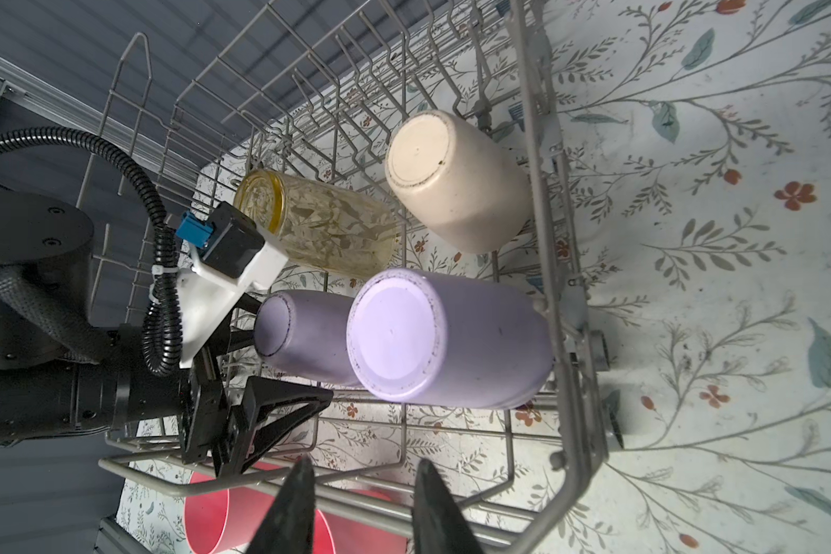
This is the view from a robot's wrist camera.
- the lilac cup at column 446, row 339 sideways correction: right 4 centimeters
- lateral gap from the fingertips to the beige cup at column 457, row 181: right 6 centimeters
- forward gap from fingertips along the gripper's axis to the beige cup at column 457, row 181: 15 centimeters
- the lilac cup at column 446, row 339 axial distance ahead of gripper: 6 centimeters
